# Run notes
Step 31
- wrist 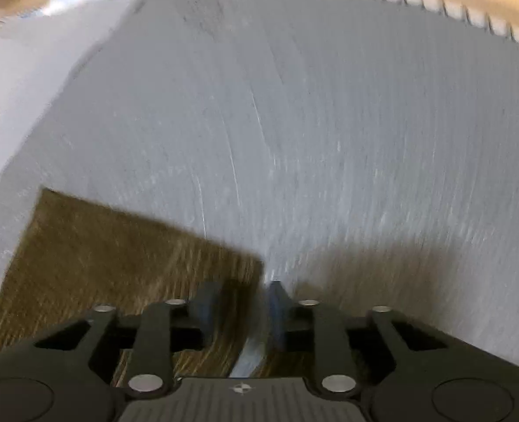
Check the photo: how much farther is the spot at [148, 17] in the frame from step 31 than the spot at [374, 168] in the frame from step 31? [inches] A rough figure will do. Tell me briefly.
Around 8 inches, I think.
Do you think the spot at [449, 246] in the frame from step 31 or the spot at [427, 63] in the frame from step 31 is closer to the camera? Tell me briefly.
The spot at [449, 246] in the frame from step 31 sits closer.
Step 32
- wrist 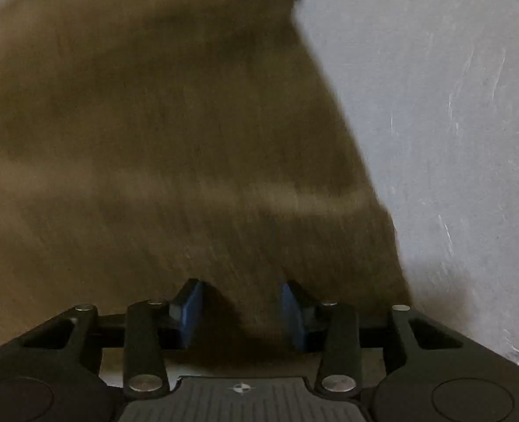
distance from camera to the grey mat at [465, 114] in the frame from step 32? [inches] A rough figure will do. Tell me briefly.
It's 8 inches away.
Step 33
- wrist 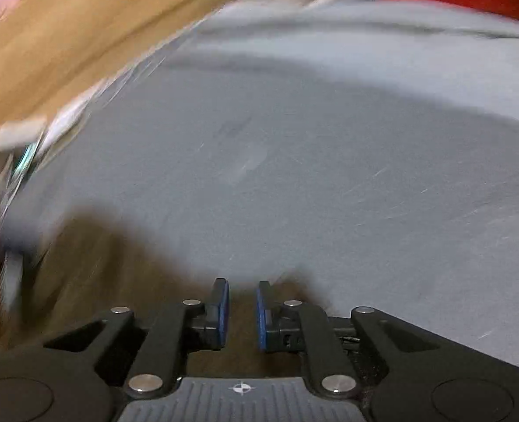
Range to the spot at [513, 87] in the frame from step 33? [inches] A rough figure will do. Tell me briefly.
14 inches or so.
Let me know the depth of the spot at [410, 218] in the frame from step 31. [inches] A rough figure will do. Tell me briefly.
8 inches.
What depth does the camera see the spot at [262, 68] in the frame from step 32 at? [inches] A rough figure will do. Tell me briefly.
It's 8 inches away.
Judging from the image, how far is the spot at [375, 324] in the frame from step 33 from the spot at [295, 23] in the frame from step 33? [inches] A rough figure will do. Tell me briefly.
32 inches or so.
